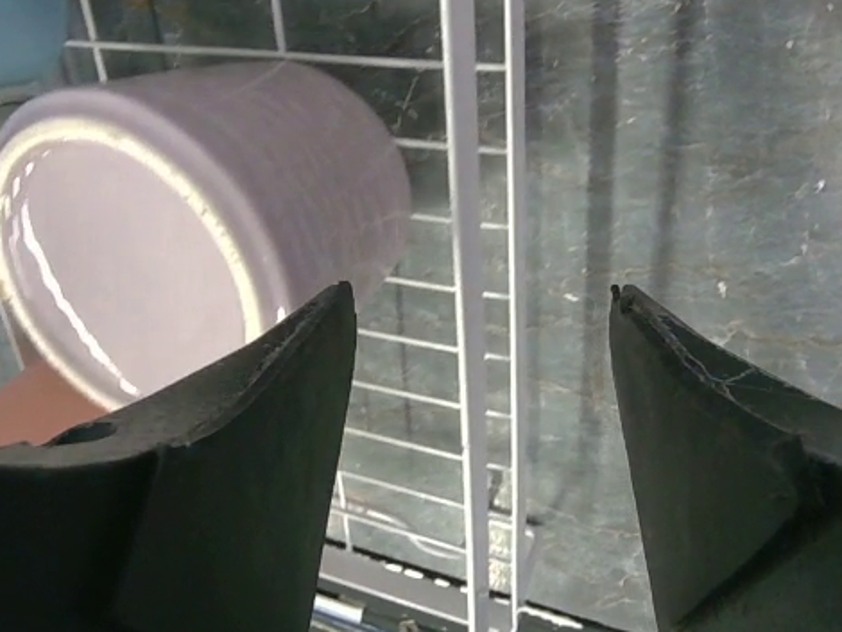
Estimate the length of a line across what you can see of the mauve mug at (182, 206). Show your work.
Physical size ~ 11.9 cm
Opposite edges: (3, 285), (380, 120)
Size in pixels = sqrt((380 - 3)**2 + (285 - 120)**2) = 412 px
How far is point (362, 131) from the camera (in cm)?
22.2
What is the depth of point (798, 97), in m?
0.232
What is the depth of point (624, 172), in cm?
26.2
